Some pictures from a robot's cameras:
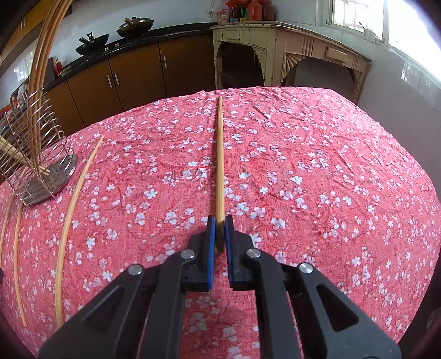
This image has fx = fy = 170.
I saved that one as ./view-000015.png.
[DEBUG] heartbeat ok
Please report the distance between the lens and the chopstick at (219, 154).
About 0.171 meters.
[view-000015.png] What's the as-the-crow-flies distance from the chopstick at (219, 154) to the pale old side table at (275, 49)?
~0.538 meters
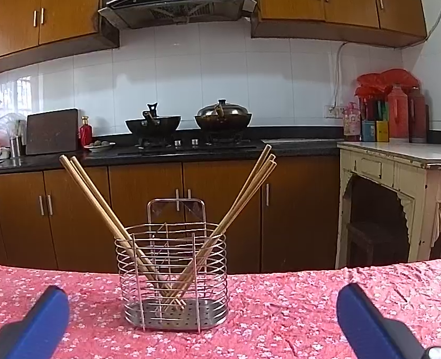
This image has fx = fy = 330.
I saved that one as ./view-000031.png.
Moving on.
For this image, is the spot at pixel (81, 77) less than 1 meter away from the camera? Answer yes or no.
no
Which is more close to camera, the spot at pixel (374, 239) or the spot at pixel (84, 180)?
The spot at pixel (84, 180) is closest.
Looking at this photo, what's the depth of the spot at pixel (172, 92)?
About 1.974 meters from the camera.
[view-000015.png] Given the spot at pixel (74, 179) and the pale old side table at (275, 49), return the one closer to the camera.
Looks like the spot at pixel (74, 179).
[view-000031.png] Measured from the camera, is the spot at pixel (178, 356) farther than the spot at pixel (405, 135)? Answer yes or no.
no
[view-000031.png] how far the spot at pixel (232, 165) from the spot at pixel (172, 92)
I'd say 0.764 meters.
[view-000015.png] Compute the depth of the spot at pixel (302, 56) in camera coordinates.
0.472 meters.
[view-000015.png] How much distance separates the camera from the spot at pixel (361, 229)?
Roughly 0.113 meters from the viewpoint.
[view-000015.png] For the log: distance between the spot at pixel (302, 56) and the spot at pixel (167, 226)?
approx 0.724 meters
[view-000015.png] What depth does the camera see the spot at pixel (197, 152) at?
Looks like 0.180 meters.
